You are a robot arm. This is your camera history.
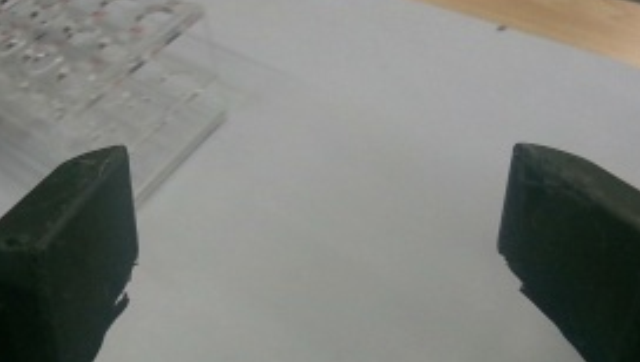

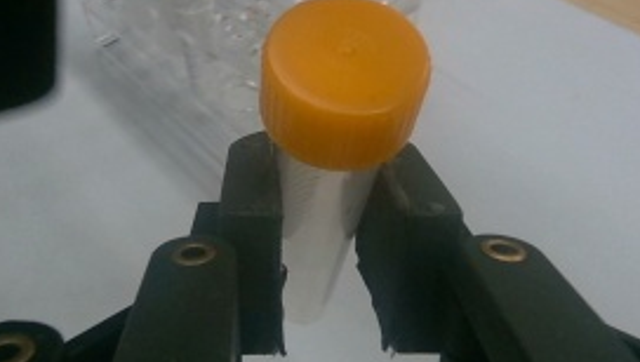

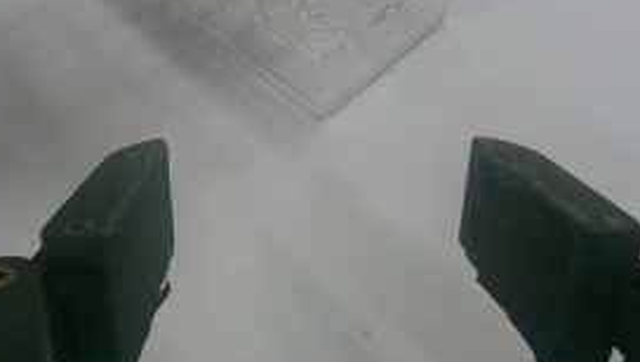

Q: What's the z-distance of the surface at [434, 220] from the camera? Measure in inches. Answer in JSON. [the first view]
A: {"result_in": 9.6}
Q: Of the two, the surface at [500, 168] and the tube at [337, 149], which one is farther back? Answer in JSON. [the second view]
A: {"result": "surface at [500, 168]"}
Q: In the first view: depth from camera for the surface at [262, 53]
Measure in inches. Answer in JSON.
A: {"result_in": 12.6}
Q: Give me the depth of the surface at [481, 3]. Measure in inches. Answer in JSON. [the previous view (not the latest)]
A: {"result_in": 12.6}
